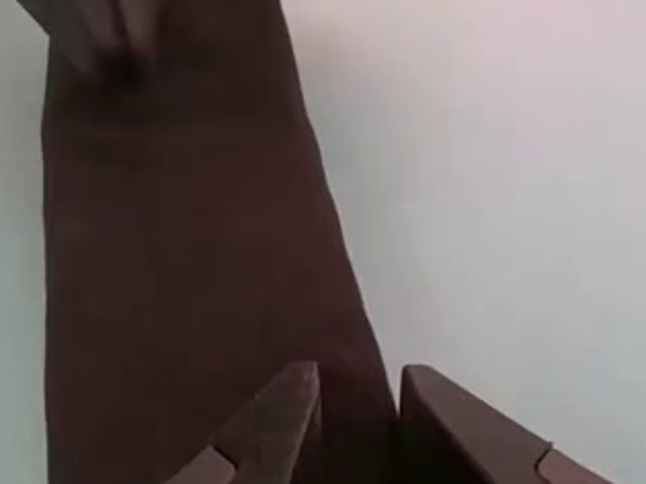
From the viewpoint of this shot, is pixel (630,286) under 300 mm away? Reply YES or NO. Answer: YES
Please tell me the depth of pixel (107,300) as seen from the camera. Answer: It's 127 mm away.
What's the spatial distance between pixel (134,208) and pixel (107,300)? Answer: About 25 mm, straight-line.
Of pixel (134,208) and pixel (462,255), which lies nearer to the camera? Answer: It looks like pixel (134,208) is nearer.
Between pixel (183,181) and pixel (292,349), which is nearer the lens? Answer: Should be pixel (292,349).
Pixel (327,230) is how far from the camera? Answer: 147 mm, roughly.
